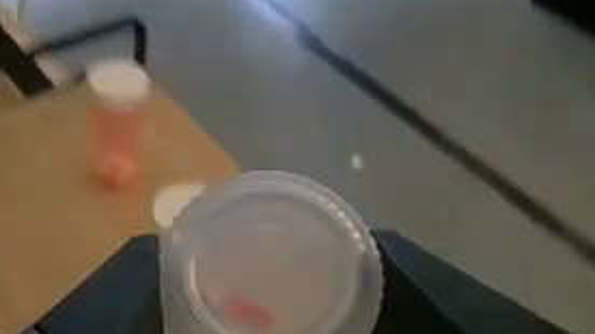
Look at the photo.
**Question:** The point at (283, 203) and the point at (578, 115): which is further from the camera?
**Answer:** The point at (578, 115)

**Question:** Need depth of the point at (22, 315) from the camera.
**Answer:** 0.28 m

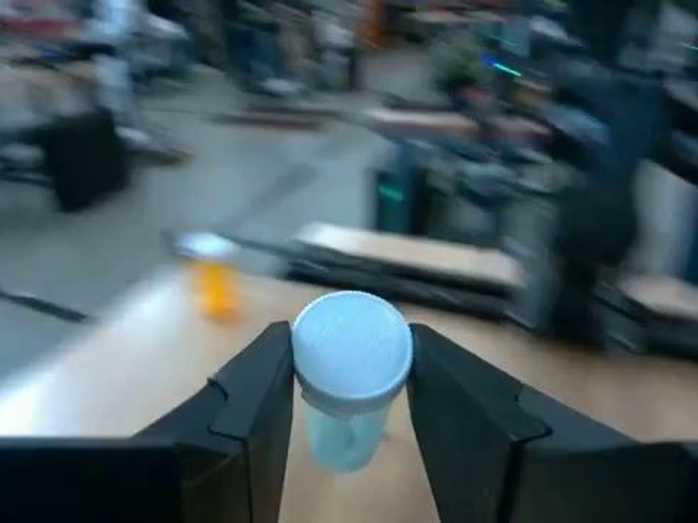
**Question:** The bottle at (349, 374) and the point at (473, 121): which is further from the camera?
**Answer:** The point at (473, 121)

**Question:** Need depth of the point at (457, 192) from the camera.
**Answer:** 2.40 m

